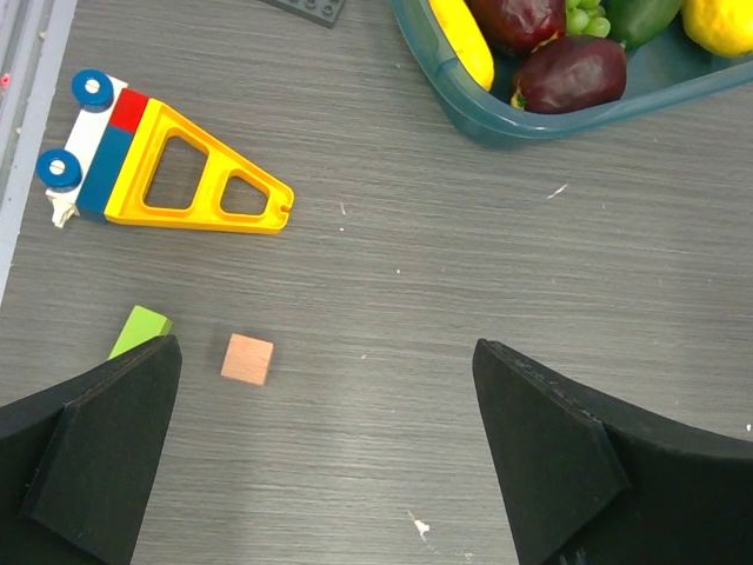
### If a hook dragged the green block at (148, 324) horizontally until it reached the nearer side edge of the picture, would it move right or left?
Left

### If the green block at (148, 324) were slid straight up to the top edge of the photo, would it still be in the right half?
No

